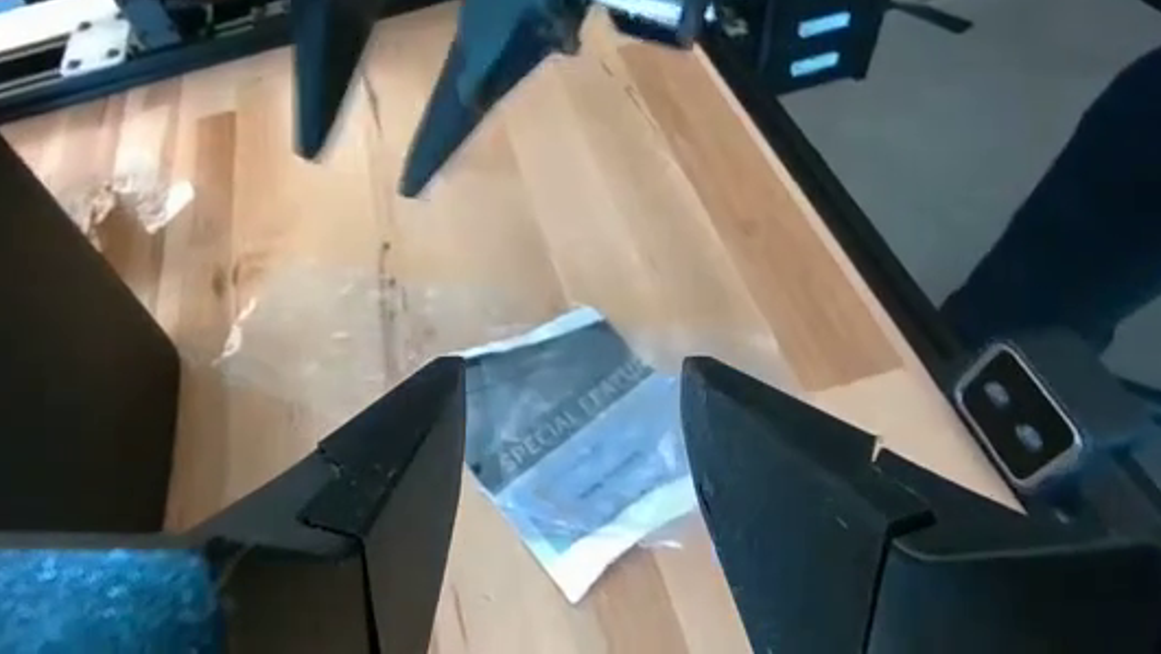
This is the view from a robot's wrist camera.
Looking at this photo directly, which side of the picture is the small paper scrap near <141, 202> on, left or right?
left
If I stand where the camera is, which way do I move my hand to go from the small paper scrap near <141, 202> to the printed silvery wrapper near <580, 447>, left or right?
right
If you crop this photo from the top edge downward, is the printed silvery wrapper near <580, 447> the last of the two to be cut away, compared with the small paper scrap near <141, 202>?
yes
